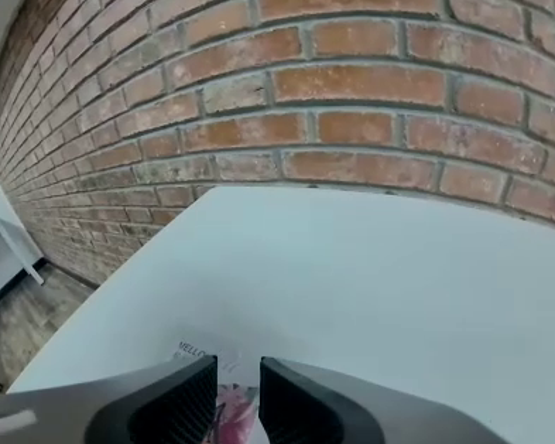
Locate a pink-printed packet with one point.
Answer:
[228, 420]

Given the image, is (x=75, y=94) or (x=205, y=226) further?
(x=75, y=94)

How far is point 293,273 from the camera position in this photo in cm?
18.9

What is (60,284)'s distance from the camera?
3.758ft

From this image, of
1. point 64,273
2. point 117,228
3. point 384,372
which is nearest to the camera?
point 384,372

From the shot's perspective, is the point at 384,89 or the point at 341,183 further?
the point at 341,183

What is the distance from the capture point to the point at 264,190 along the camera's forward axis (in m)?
0.35

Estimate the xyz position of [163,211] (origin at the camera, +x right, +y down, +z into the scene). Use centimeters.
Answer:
(-27.9, -3.3, 48.1)

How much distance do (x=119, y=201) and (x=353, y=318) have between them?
0.64 m

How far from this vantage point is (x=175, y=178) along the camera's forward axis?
41.7 cm

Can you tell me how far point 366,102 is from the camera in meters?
0.26

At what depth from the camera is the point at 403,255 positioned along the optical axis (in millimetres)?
202

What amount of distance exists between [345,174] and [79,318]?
38.3 centimetres

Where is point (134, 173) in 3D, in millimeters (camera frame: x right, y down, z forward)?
(-333, -128, 442)

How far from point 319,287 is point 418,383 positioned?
0.10 m

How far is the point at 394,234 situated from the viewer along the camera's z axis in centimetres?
23.2

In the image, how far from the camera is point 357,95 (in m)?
0.26

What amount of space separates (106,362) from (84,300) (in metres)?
1.50
